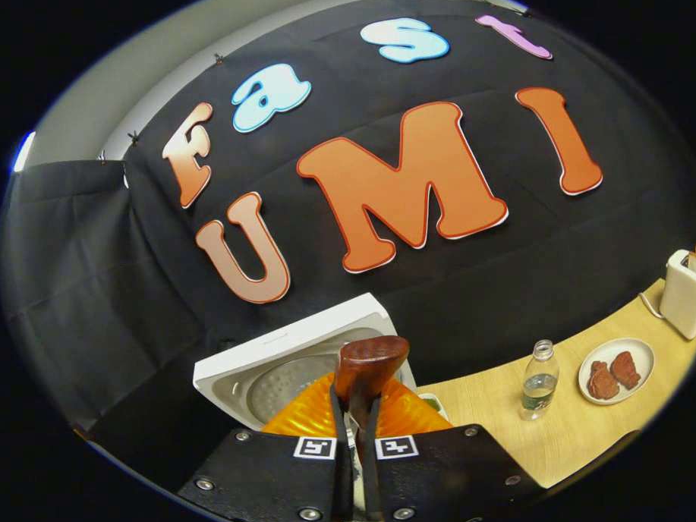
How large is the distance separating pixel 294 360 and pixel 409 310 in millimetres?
335

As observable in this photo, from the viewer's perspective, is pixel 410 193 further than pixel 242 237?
No

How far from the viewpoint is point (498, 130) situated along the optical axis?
1.102ft

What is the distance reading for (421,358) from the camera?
0.514m

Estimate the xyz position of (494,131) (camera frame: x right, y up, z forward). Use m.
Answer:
(0.279, 0.283, 0.340)

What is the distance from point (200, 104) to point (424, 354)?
3.133 feet

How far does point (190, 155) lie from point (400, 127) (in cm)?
54.0

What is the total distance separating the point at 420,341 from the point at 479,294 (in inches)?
6.87

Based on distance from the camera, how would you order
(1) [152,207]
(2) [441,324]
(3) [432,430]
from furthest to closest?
1. (1) [152,207]
2. (2) [441,324]
3. (3) [432,430]

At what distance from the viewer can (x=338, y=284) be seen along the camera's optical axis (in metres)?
0.516

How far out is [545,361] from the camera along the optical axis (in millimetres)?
222

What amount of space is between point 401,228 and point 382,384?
385mm

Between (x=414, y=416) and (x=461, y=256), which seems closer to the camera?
(x=414, y=416)

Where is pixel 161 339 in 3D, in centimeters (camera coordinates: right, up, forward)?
(-54.0, -25.5, 51.0)

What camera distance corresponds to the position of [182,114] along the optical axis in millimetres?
443

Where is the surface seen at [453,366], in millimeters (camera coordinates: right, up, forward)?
(257, -294, 501)

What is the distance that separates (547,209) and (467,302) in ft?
0.919

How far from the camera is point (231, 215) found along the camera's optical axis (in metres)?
0.529

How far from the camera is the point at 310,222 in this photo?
490mm

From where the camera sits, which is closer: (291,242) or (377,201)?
(377,201)

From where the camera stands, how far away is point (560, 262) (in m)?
0.369

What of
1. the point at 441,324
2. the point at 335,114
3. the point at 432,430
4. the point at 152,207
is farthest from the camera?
the point at 152,207

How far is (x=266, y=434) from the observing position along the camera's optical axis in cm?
6.1
